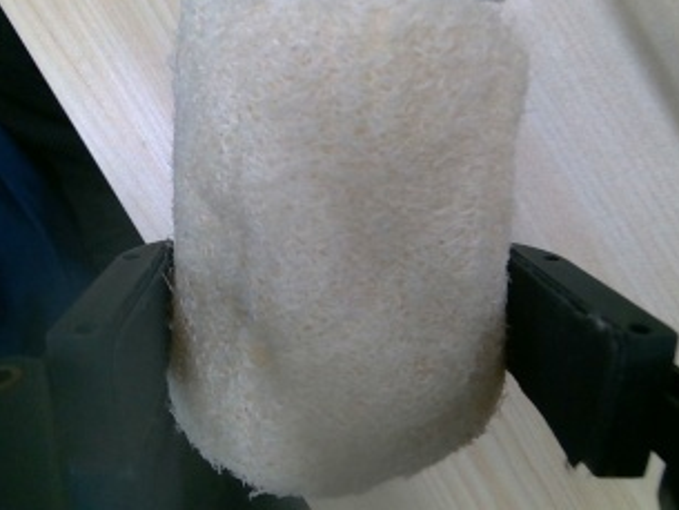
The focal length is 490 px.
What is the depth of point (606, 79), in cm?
13.6
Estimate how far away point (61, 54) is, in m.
0.191
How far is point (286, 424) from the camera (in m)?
0.076
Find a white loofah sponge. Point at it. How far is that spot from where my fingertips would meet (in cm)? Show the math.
Where the fingertips would meet: at (329, 270), depth ≈ 11.2 cm
White loofah sponge: at (352, 76), depth ≈ 6.3 cm
Ahead = object depth − fingertip depth = 6.3 − 11.2 = -4.9 cm
Right of the fingertips ≈ -0.1 cm
Down from the fingertips ≈ -2.8 cm
Distance = √(ahead² + right² + down²) = √((-4.9)² + (-0.1)² + (-2.8)²) = 5.6 cm
